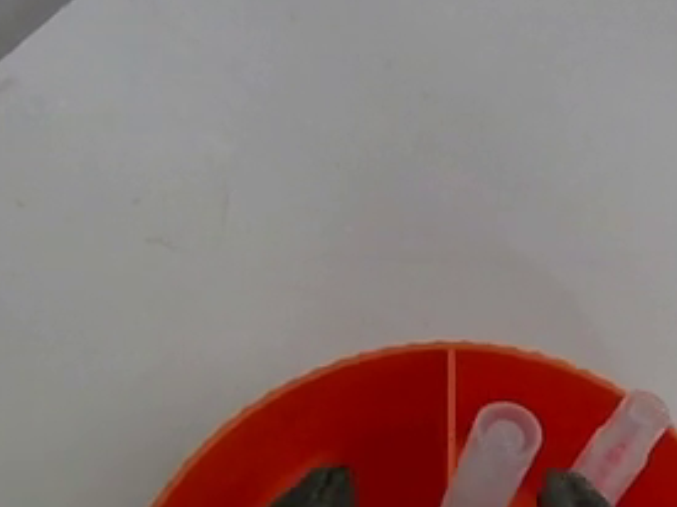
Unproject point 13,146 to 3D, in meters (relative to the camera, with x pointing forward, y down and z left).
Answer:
(0.355, -0.035, 0.109)

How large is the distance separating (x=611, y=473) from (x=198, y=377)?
0.632ft

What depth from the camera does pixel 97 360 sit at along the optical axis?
1.059ft

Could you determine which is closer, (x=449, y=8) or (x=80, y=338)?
(x=80, y=338)

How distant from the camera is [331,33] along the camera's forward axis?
1.191 feet

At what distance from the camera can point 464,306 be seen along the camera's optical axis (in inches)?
12.54

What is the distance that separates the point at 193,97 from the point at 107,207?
0.163 feet

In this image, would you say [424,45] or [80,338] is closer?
[80,338]

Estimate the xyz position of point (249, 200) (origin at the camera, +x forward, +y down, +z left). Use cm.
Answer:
(34.0, -1.7, 2.9)

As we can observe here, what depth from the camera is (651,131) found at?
338mm

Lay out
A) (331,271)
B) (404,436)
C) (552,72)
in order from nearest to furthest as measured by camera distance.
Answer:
(404,436) → (331,271) → (552,72)

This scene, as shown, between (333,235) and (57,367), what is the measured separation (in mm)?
99

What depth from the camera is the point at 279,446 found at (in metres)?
0.220

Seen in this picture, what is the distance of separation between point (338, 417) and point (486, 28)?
0.190 metres

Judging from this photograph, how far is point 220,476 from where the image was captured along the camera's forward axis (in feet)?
0.704

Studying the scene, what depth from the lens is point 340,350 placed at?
1.039 ft

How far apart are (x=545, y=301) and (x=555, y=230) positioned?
0.026 metres

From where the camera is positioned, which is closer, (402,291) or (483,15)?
(402,291)

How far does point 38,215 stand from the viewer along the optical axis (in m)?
0.344

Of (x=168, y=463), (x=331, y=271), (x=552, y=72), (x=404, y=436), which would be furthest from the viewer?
(x=552, y=72)

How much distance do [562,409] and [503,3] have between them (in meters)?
0.193

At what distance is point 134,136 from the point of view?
0.353 m

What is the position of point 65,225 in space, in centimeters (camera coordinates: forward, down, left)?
(34.2, -0.8, 9.0)
